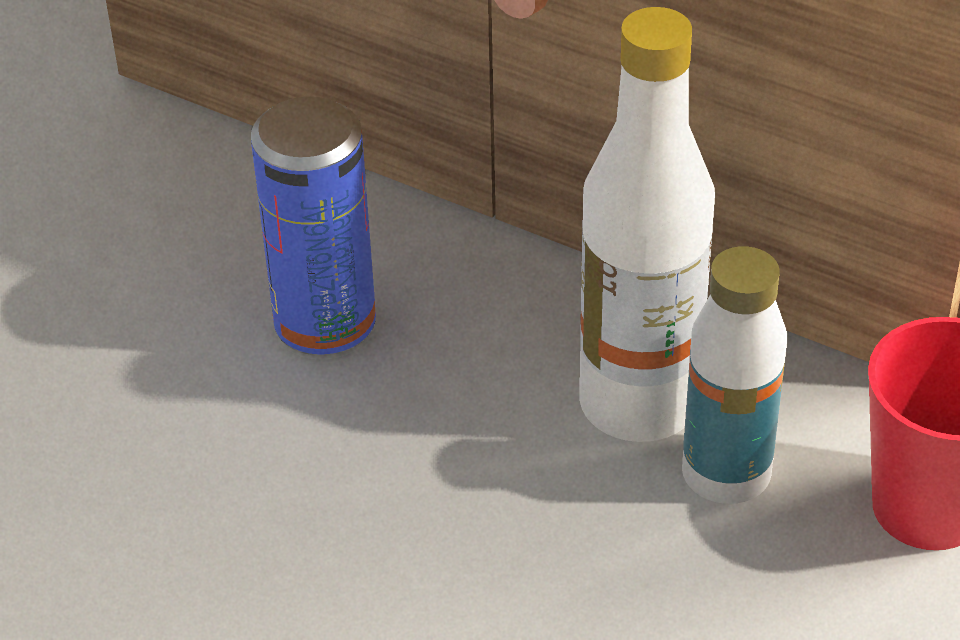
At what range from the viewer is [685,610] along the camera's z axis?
986 millimetres

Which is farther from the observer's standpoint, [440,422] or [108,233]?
[108,233]

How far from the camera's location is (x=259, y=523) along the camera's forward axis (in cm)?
102.8

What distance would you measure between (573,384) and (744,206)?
124 mm

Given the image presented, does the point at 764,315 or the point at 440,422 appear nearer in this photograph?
the point at 764,315

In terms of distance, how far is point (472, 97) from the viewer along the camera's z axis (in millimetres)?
1120

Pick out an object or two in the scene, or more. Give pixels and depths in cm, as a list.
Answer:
- bottle (645,240): 96.4 cm

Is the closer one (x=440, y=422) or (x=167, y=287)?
(x=440, y=422)

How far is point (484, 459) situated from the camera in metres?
1.05

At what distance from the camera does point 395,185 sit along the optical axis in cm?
119.7

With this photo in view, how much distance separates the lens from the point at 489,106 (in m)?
1.12

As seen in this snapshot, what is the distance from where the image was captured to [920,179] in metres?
1.00

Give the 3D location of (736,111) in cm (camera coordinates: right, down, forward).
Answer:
(12.3, -10.0, 102.9)

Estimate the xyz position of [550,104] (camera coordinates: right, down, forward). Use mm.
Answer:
(36, -109, 1093)

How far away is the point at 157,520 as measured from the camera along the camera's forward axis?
1.03 meters

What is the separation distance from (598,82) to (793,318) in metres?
0.16

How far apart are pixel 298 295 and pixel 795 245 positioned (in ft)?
0.81

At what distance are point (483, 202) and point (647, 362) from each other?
7.39 inches
